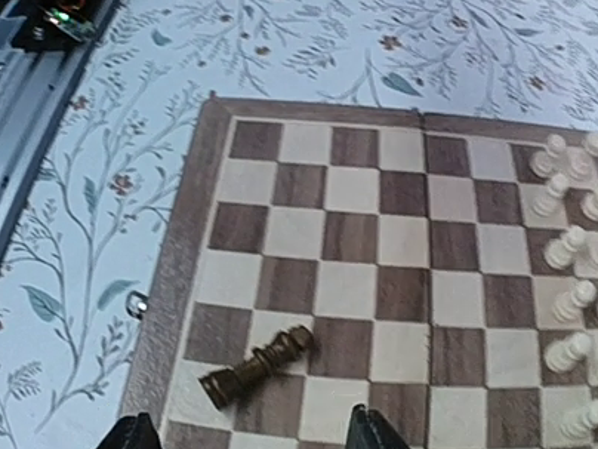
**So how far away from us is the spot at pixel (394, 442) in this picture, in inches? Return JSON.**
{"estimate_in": 3.3}

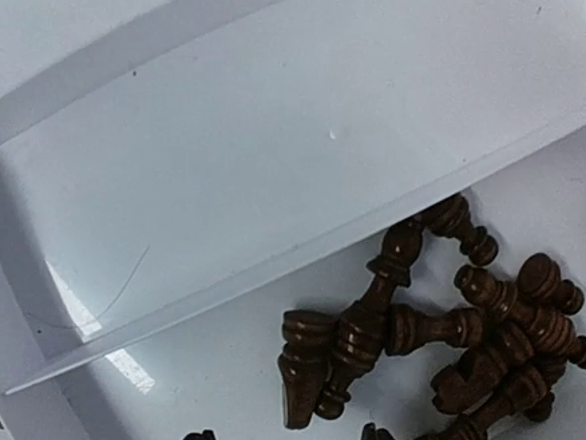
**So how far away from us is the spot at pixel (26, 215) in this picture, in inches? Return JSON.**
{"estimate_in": 5.6}

